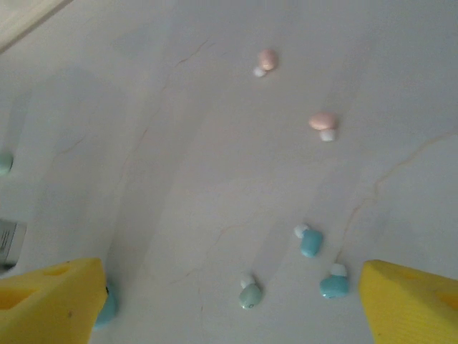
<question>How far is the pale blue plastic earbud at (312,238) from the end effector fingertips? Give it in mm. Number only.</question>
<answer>143</answer>
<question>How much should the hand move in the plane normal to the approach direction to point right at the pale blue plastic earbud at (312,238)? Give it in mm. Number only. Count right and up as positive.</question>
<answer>[64, -73]</answer>
